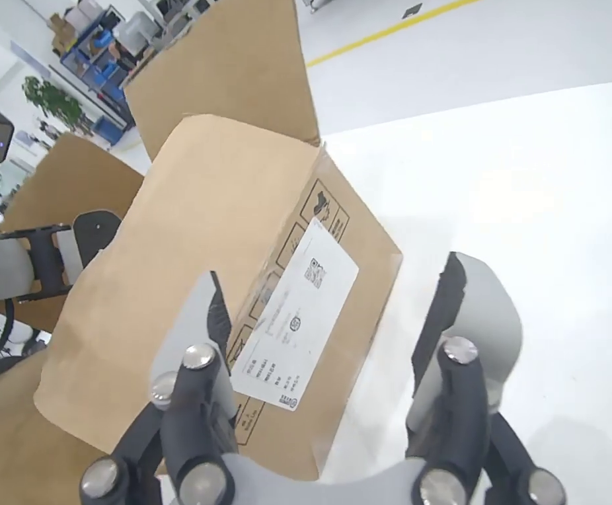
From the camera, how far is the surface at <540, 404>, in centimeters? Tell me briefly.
From the lens, the surface at <540, 404> is about 19.4 centimetres away.

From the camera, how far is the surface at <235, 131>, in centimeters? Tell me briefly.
From the lens, the surface at <235, 131> is about 23.8 centimetres away.

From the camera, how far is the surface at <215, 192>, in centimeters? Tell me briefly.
From the lens, the surface at <215, 192> is about 22.6 centimetres away.

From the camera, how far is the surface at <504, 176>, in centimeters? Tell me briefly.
From the lens, the surface at <504, 176> is about 30.4 centimetres away.

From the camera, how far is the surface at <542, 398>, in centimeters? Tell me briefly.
From the lens, the surface at <542, 398> is about 19.5 centimetres away.

